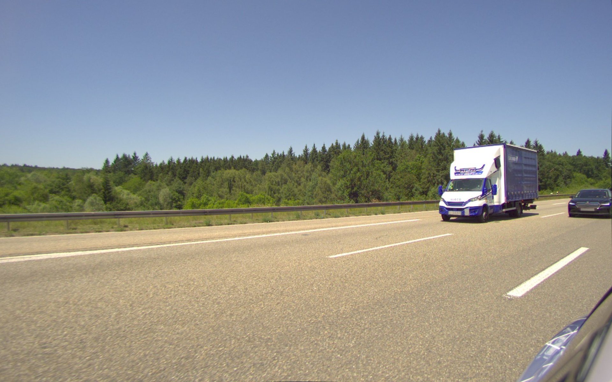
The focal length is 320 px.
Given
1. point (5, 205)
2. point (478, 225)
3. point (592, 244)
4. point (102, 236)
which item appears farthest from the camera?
point (5, 205)

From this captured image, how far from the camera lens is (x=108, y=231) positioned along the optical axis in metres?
13.3

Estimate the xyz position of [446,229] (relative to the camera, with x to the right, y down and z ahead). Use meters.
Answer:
(5.37, 1.52, 11.77)

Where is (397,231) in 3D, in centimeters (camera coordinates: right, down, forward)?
(345, 152, 1140)

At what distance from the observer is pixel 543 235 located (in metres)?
10.2

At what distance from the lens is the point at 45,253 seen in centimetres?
725

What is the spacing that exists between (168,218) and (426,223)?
12456 mm

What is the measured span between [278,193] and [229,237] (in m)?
68.8

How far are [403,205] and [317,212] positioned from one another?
415 inches

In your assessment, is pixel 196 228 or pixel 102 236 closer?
pixel 102 236

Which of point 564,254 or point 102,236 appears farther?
point 102,236

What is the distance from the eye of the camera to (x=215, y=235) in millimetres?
10389

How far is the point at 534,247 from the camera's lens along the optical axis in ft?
26.6

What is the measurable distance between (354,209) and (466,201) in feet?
30.6

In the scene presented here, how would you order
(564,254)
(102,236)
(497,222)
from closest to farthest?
(564,254) < (102,236) < (497,222)

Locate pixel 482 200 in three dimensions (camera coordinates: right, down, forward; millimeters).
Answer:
(8406, 571, 14772)

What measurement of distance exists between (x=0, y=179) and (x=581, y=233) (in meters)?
105

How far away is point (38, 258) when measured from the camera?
22.3ft

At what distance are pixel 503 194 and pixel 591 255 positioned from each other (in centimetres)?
993

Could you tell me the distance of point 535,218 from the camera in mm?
16577

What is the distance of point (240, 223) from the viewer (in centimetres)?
1658

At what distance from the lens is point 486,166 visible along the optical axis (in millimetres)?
15751

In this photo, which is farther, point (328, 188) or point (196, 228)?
point (328, 188)
